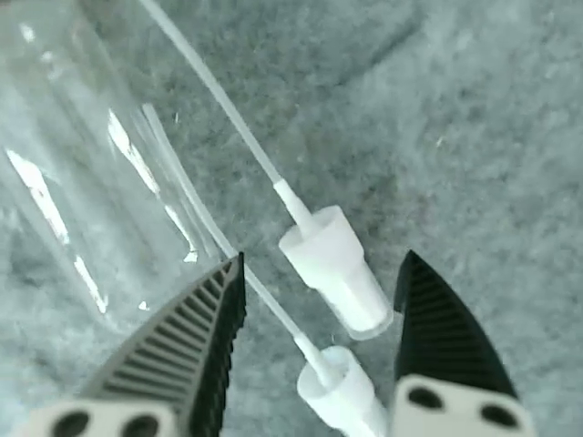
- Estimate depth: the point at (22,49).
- It's 0.147 meters away.
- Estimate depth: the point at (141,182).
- It's 0.152 meters away.
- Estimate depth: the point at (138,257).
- It's 0.157 meters away.
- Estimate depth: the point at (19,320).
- It's 0.166 meters away.
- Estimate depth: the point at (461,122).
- It's 0.139 meters away.
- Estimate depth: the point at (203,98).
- It's 0.145 meters away.
